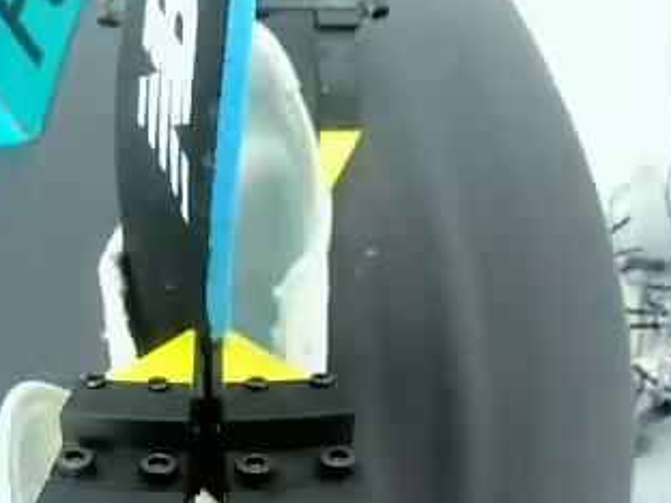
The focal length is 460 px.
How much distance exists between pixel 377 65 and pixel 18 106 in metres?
0.257

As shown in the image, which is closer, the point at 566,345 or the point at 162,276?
the point at 162,276

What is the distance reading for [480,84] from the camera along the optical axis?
0.306 m

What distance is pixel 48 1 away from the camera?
25.9 centimetres

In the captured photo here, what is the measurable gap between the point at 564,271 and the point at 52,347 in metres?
0.316

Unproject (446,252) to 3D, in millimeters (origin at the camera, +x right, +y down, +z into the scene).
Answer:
(66, 2, 266)

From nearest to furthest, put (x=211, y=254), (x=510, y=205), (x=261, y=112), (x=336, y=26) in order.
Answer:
(x=211, y=254), (x=261, y=112), (x=336, y=26), (x=510, y=205)

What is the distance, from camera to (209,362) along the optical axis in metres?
0.110

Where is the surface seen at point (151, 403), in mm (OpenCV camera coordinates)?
(-33, 30, 79)

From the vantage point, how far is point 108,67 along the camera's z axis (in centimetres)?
29.3

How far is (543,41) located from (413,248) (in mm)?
1438

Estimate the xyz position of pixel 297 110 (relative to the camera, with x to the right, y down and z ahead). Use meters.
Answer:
(-0.015, -0.058, 0.182)

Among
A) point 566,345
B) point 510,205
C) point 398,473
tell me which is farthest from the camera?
point 510,205

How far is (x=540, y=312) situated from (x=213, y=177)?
9.07 inches

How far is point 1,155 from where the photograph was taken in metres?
0.265

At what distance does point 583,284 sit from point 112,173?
0.316 metres

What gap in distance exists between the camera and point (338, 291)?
0.835ft

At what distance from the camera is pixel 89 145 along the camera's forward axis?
27.3 cm

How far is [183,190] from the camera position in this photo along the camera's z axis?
0.108m

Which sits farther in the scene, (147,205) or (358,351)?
(358,351)

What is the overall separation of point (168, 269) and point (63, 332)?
0.166 meters

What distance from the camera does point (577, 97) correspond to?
4.097 feet

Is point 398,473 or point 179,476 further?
point 398,473
